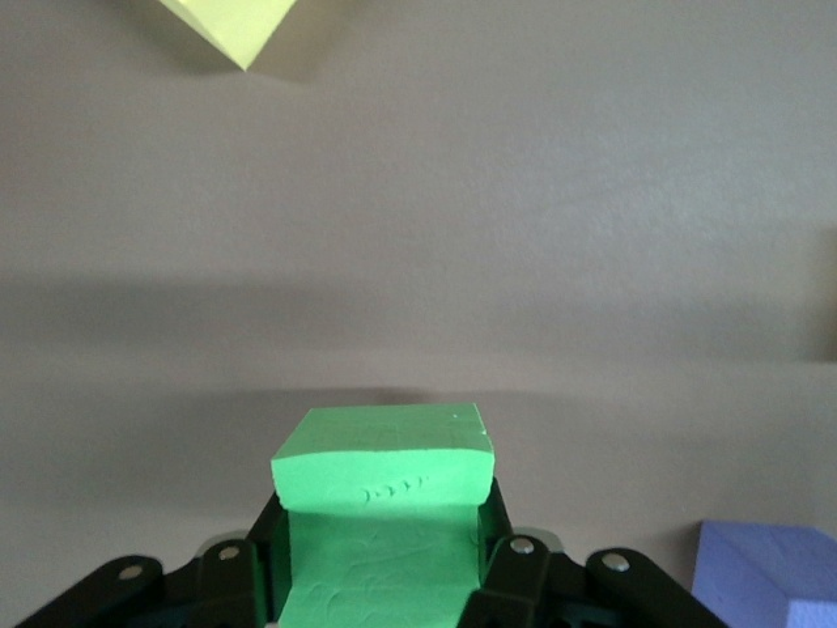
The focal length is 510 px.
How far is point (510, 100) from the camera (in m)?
0.228
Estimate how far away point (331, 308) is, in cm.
23.6
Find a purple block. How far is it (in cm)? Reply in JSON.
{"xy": [763, 576], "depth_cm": 21.6}
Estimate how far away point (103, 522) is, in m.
0.247
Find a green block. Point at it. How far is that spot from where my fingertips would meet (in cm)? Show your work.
Where the fingertips would meet: at (387, 500), depth ≈ 16.4 cm
Green block: at (382, 484), depth ≈ 13.4 cm
Forward = object depth - fingertip depth = 13.4 - 16.4 = -3.0 cm
Right of the fingertips ≈ 0.1 cm
Down from the fingertips ≈ -1.5 cm
Distance = √(forward² + right² + down²) = √((-3.0)² + 0.1² + (-1.5)²) = 3.4 cm
